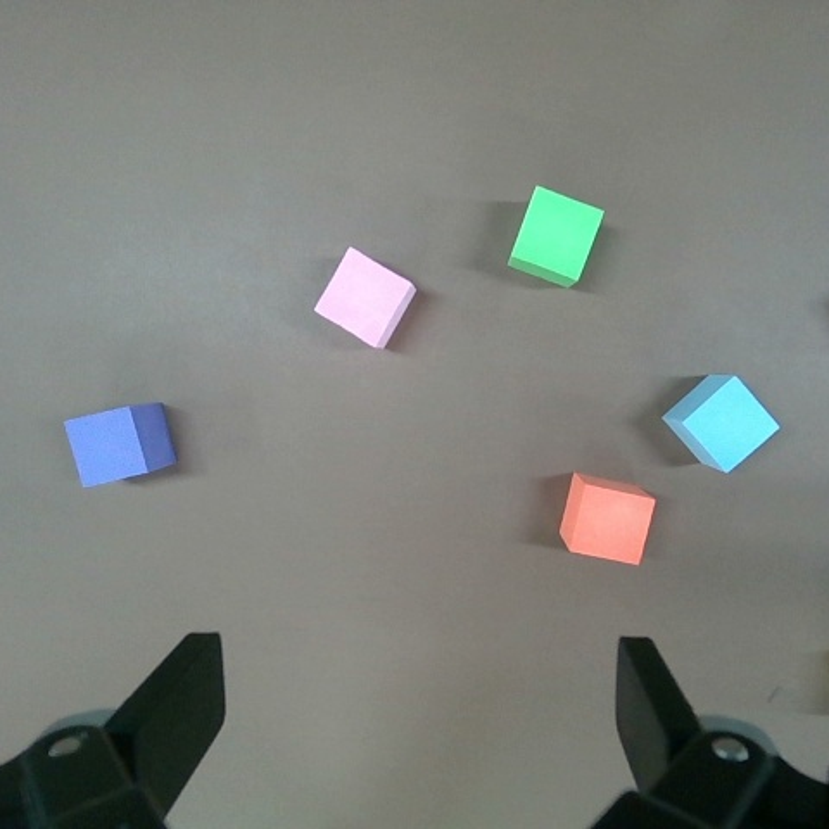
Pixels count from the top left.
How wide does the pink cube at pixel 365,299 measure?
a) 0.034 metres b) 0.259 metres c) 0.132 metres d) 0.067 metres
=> d
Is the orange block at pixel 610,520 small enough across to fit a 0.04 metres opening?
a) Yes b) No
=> b
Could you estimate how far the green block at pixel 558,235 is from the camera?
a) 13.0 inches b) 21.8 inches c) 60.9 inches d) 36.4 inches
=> b
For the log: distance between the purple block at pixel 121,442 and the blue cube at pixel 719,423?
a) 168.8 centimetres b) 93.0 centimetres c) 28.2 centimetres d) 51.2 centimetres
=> d
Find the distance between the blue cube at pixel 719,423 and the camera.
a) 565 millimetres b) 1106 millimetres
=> a
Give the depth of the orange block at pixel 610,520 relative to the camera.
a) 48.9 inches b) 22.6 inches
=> b
